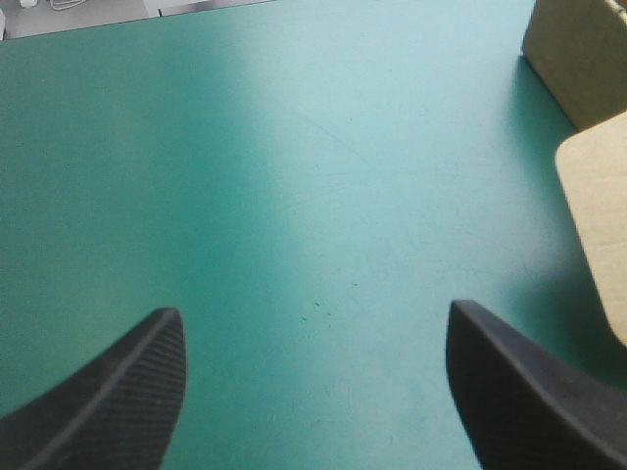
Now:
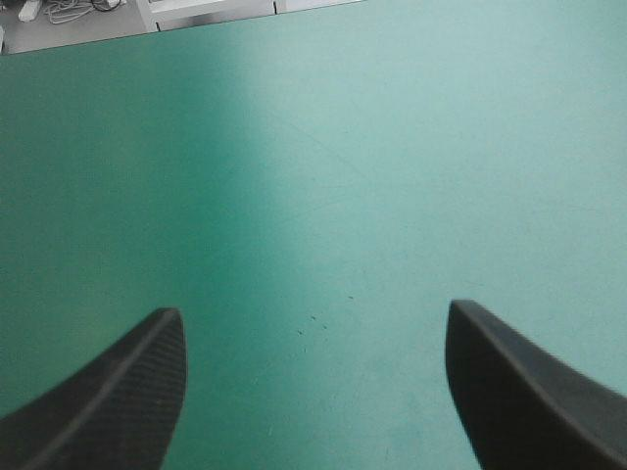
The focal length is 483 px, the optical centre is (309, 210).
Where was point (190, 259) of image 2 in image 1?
[193, 246]
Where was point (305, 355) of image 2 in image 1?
[308, 342]
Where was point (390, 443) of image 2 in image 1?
[394, 429]
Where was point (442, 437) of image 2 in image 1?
[446, 423]
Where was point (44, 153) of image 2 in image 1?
[46, 138]
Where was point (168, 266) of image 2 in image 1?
[170, 252]
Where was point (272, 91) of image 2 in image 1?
[276, 77]
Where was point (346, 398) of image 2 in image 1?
[350, 384]
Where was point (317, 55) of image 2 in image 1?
[322, 40]
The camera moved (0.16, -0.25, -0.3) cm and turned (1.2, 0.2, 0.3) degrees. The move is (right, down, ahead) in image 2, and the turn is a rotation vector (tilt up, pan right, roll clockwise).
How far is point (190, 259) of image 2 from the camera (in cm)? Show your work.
In image 1: (193, 246)
Lens distortion: small
With the camera's turn undone = (193, 246) rotated by (-1.2, -0.2, -0.3) degrees = (191, 257)
Disparity in y = 257 - 259 = -2 px, too small to triangulate
Estimated depth: about 32.9 cm
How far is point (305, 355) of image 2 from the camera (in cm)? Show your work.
In image 1: (308, 342)
Lens distortion: small
With the camera's turn undone = (308, 342) rotated by (-1.2, -0.2, -0.3) degrees = (307, 353)
Disparity in x = 307 - 305 = 2 px, too small to triangulate
Estimated depth: about 27.6 cm
